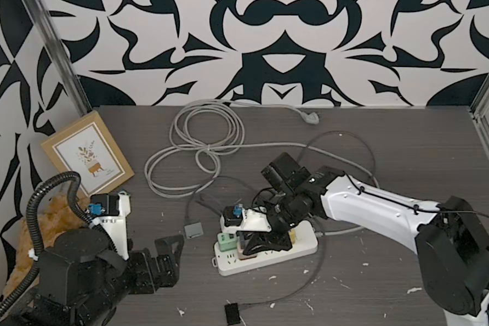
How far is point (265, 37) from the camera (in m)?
1.09
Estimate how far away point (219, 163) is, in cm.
109.1
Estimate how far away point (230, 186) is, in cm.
106.1
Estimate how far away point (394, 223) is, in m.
0.56
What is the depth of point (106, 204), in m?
0.55
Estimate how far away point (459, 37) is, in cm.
108.8
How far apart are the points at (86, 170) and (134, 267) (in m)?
0.51
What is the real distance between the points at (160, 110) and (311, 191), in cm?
70.8
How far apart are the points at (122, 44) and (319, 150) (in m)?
0.59
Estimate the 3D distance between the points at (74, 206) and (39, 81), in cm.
65.7
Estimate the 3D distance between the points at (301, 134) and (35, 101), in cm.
69.1
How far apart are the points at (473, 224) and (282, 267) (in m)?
0.48
